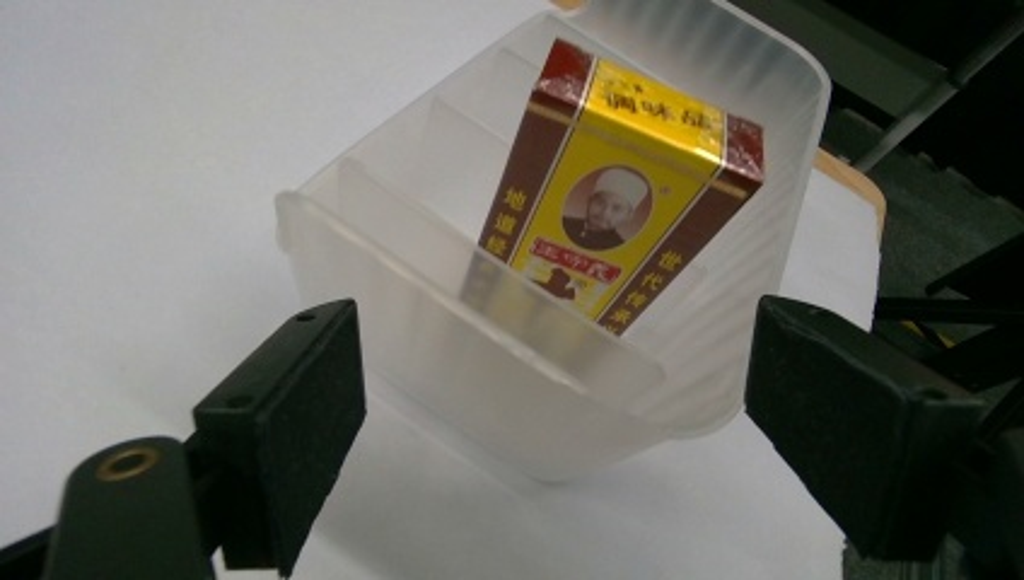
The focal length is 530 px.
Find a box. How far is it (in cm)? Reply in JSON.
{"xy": [633, 170], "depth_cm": 13.2}
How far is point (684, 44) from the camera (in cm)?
27.8
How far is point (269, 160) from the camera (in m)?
0.244
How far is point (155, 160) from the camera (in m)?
0.226
